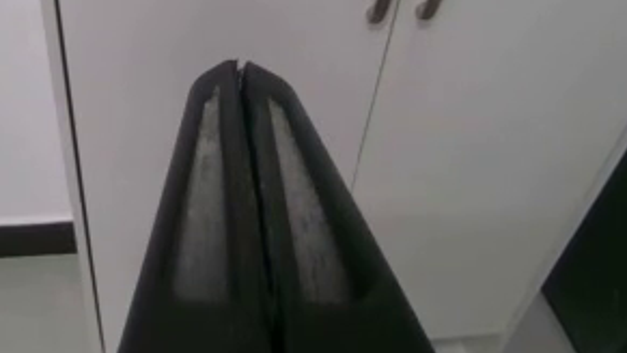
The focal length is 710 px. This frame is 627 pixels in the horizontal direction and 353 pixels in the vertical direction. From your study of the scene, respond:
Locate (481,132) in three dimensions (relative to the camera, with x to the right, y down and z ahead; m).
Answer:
(0.162, -0.046, 0.743)

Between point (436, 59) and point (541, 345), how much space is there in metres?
0.770

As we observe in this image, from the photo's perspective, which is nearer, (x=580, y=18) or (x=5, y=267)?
(x=580, y=18)

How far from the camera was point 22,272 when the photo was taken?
1148 millimetres

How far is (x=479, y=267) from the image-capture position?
937 mm

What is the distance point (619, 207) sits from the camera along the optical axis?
3.667 ft

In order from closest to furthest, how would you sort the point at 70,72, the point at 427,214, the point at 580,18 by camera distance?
the point at 70,72 → the point at 580,18 → the point at 427,214

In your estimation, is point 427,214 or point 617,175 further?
point 617,175

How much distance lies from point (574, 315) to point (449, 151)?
0.622m

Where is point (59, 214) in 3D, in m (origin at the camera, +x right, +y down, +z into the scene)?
(-0.422, 0.064, 1.121)

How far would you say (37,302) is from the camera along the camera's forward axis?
1.125 metres

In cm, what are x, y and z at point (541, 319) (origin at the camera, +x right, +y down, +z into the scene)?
(37.1, 23.6, 129.6)

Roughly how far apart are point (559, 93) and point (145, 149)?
0.402 metres

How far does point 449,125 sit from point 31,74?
21.98 inches

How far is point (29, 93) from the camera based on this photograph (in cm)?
94.0

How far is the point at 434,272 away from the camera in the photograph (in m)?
0.925

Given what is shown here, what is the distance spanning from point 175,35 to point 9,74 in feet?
1.525

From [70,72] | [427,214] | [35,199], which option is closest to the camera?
[70,72]

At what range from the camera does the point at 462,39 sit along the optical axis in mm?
645

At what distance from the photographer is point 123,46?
551 mm

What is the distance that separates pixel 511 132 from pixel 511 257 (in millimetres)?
234

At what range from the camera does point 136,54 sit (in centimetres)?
56.0
